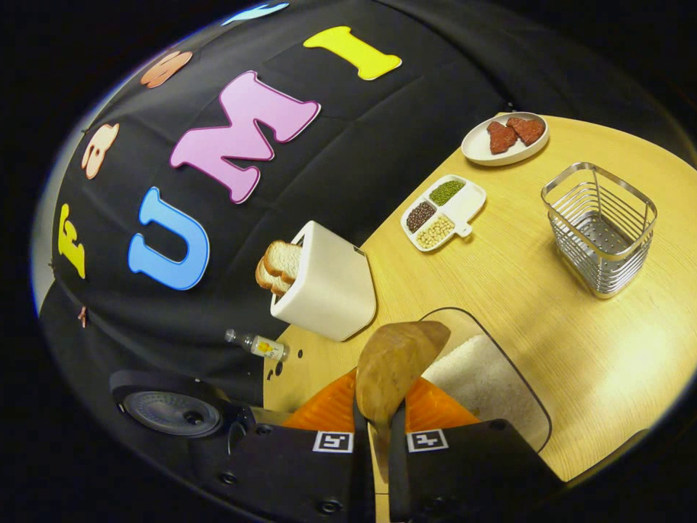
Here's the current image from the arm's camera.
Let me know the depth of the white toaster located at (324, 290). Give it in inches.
14.1 in
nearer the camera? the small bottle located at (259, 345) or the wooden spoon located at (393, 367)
The wooden spoon
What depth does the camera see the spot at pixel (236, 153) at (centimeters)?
49.0 cm
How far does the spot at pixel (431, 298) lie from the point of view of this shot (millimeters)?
331 mm
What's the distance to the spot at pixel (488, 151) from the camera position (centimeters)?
37.5 cm
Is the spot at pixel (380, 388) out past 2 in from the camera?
Yes
